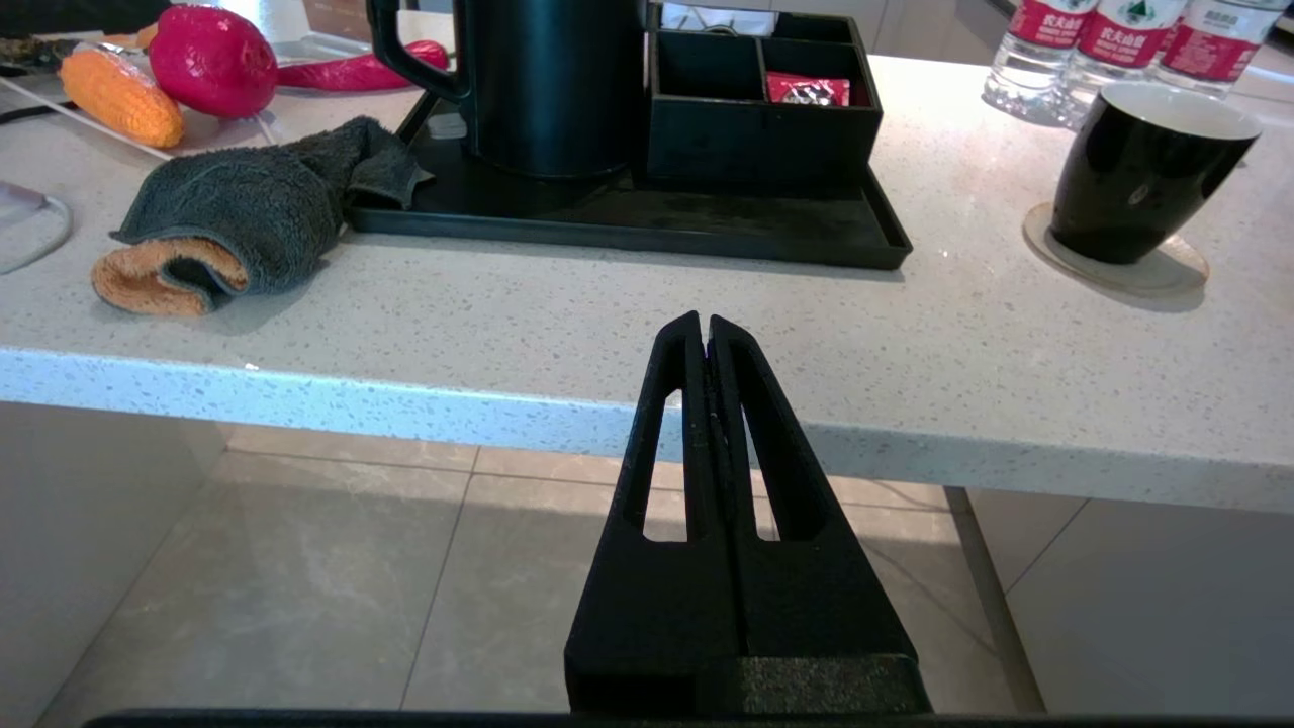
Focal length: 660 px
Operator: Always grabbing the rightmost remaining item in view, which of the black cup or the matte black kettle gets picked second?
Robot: the matte black kettle
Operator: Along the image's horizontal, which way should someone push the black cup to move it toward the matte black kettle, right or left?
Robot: left
